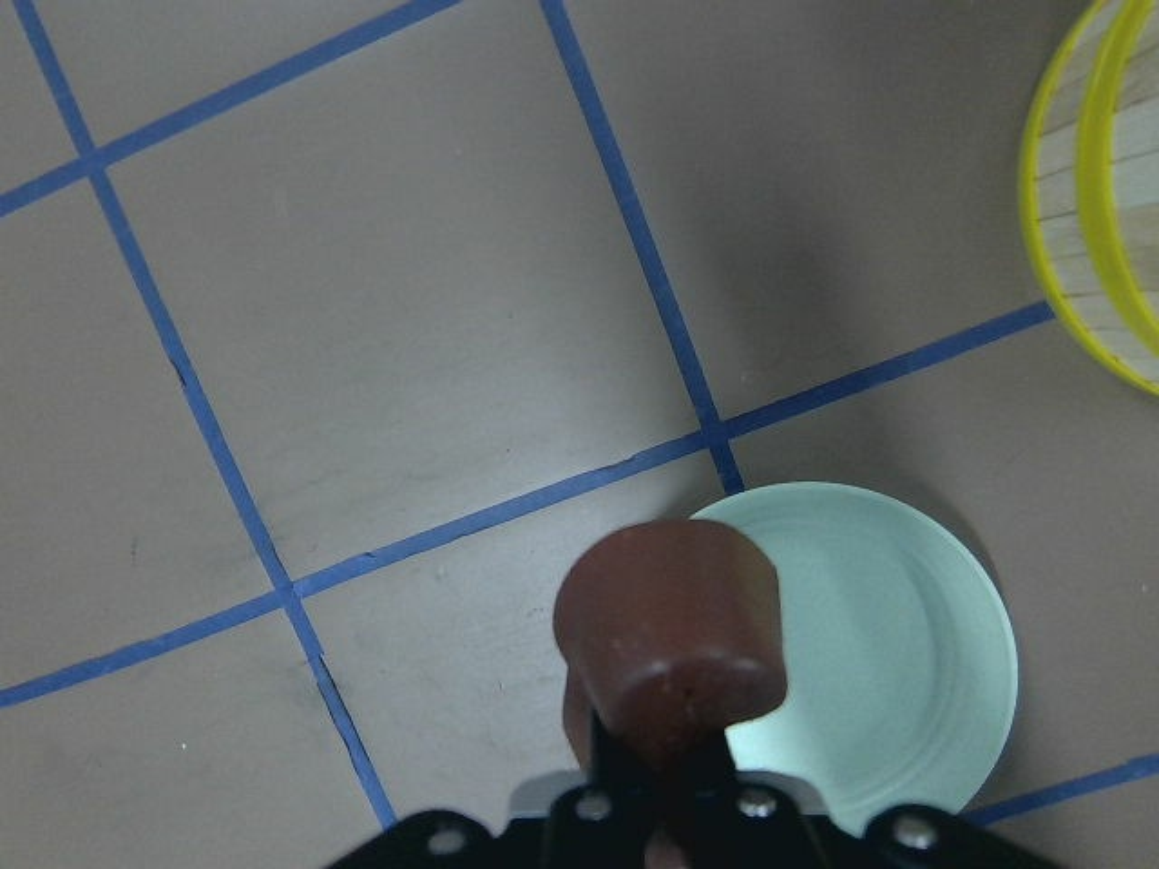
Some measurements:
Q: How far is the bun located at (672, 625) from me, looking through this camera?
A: approx. 139 millimetres
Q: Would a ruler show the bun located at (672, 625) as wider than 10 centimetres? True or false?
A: false
